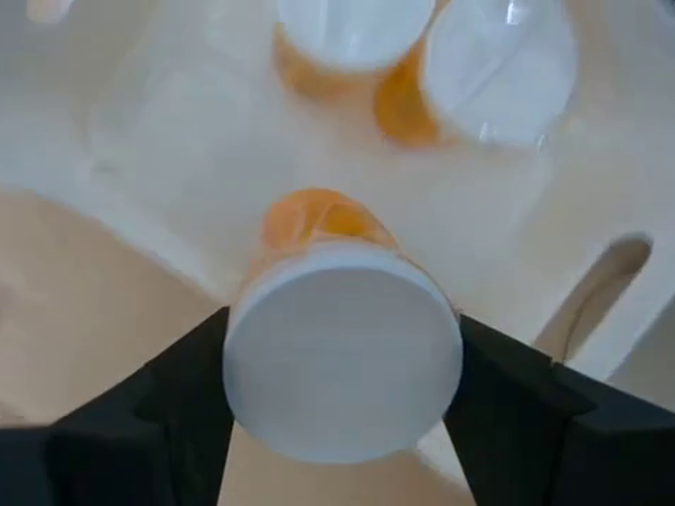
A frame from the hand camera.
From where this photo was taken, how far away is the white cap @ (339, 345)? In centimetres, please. 8 centimetres.
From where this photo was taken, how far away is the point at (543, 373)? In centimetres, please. 7 centimetres.
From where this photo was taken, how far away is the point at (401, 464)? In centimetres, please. 23 centimetres.
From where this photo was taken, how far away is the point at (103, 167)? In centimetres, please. 18 centimetres.
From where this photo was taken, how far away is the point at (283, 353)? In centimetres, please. 8 centimetres.
